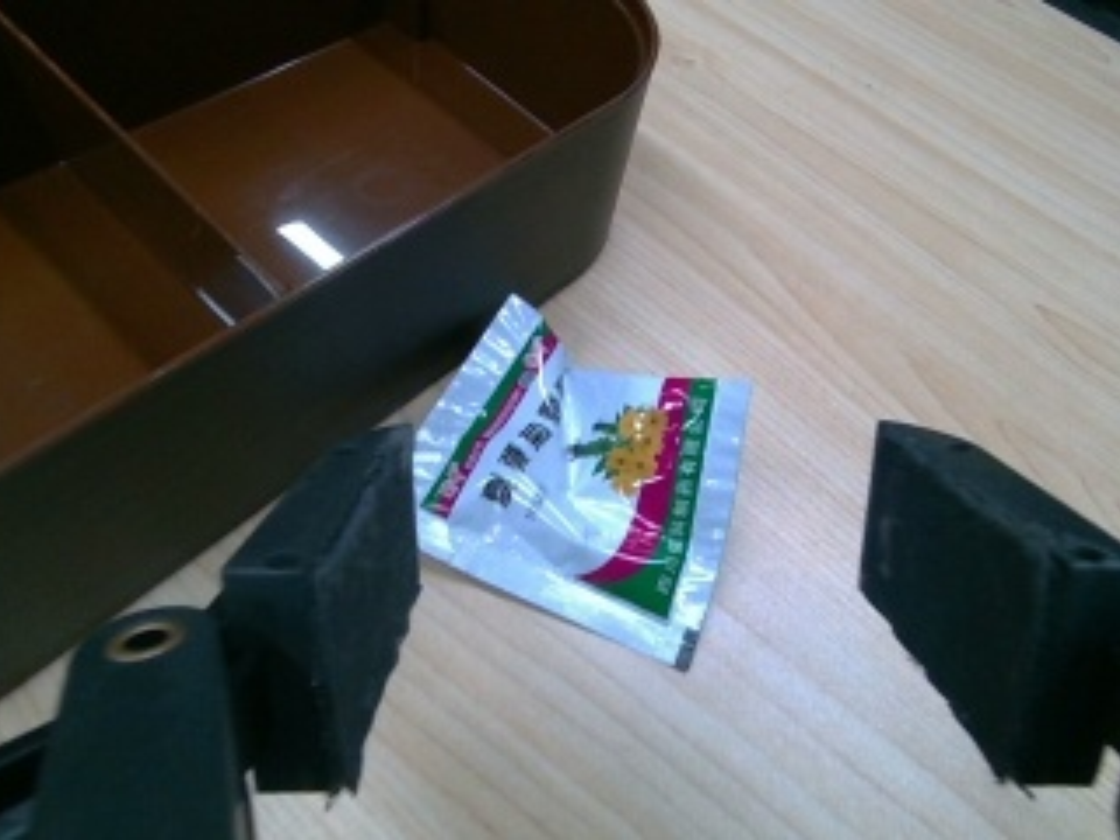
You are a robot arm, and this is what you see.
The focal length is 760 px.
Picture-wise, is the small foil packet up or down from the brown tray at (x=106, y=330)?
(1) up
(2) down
(2)
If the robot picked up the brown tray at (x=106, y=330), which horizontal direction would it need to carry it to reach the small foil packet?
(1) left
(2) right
(2)
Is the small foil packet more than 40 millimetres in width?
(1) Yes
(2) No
(1)
